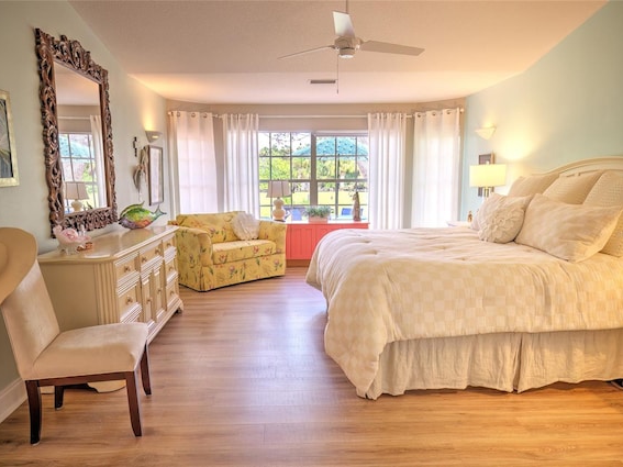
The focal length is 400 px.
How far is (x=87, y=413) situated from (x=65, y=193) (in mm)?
1531

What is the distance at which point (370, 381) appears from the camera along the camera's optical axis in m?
2.25

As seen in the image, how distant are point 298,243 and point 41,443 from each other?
13.7ft

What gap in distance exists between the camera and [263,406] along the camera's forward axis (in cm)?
229

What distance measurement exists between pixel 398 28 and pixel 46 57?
2.75 m

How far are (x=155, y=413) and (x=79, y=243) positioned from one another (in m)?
1.17

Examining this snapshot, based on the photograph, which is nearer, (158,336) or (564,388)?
(564,388)

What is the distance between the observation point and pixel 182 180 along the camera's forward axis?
587 centimetres

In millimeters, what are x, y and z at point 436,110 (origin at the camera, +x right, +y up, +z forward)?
(1861, 1834, 5940)

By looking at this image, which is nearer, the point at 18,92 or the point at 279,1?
the point at 18,92

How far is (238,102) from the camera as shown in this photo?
19.1 feet

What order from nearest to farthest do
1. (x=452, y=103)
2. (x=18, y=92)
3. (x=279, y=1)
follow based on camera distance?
(x=18, y=92) → (x=279, y=1) → (x=452, y=103)

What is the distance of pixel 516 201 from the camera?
10.5 feet

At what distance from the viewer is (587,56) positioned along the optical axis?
3381 mm

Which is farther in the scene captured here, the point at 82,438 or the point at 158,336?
the point at 158,336

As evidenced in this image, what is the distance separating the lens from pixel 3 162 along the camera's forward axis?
221 cm

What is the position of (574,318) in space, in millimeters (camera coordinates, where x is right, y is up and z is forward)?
(1503, -485, 2302)

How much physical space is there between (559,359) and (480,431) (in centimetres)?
78

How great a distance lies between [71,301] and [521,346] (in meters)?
2.73

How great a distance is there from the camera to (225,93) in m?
5.24

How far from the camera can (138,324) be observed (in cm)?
228

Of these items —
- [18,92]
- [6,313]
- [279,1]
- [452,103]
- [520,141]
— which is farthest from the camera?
[452,103]

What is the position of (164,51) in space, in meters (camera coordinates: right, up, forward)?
(-1.41, 1.75, 3.77)
